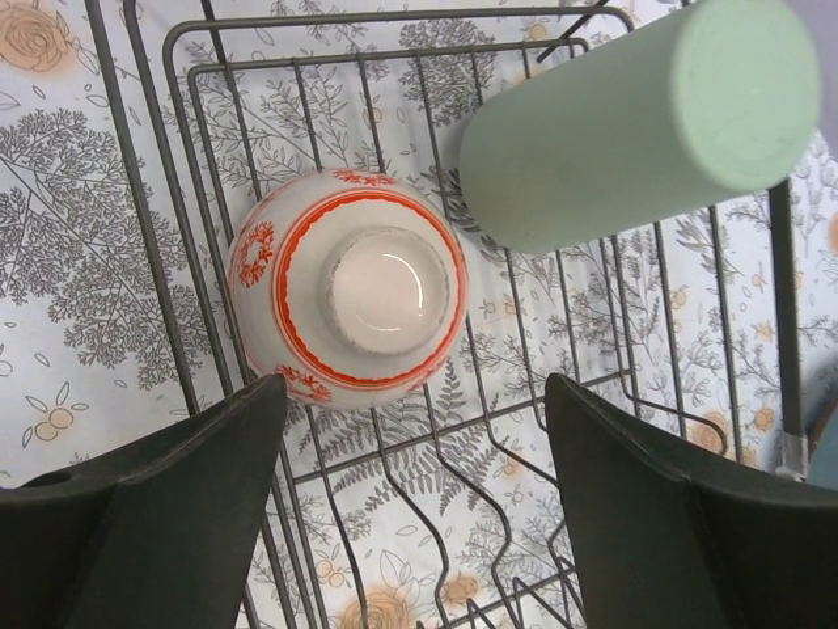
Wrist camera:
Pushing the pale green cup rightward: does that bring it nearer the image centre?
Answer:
No
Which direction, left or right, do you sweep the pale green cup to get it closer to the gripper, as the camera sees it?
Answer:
Left
